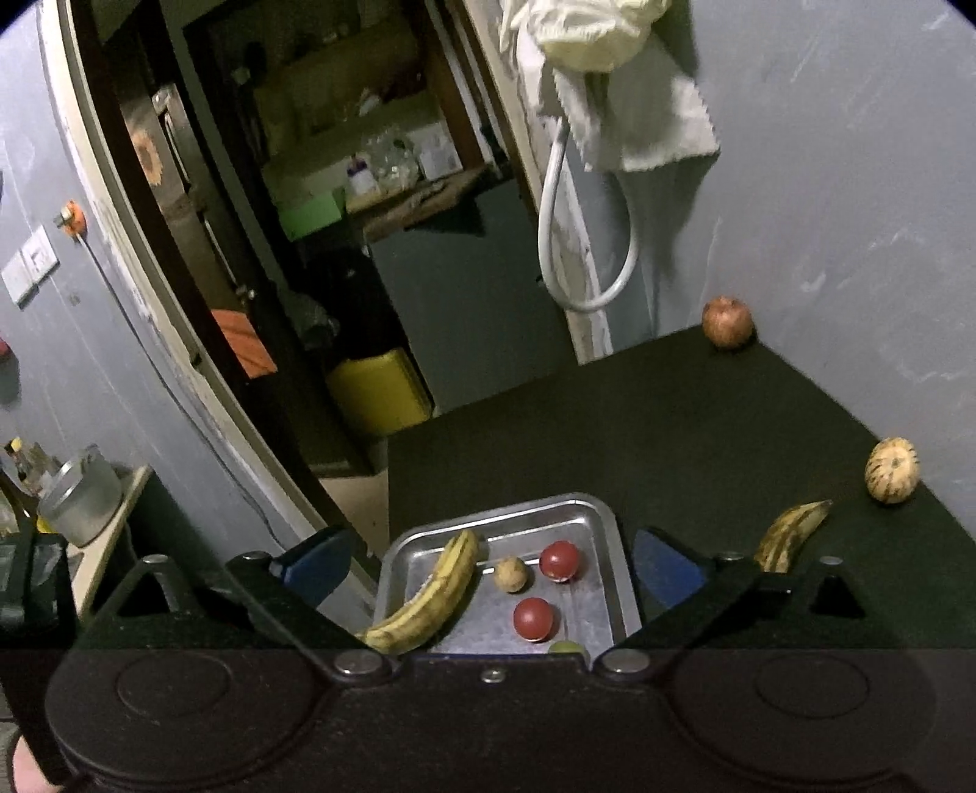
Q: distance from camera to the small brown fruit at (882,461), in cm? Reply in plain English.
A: The small brown fruit at (882,461) is at a depth of 26.6 cm.
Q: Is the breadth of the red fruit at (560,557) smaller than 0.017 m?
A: No
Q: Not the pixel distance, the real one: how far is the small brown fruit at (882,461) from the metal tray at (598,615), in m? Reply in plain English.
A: In the real scene, the small brown fruit at (882,461) and the metal tray at (598,615) are separated by 0.263 m, point to point.
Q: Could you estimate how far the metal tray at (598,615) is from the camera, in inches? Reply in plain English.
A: The depth of the metal tray at (598,615) is 12.3 in.
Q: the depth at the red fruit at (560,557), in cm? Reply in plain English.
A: The estimated depth of the red fruit at (560,557) from the camera is 33.1 cm.
